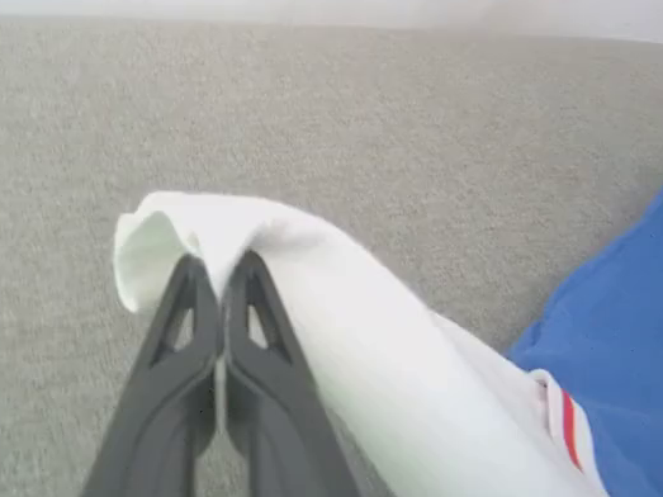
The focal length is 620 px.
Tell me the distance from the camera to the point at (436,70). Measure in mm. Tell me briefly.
That's 410 mm.
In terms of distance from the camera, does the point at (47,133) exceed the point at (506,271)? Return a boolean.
false
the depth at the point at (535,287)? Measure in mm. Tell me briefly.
Roughly 287 mm from the viewpoint.
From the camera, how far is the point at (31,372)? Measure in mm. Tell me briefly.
I'd say 182 mm.
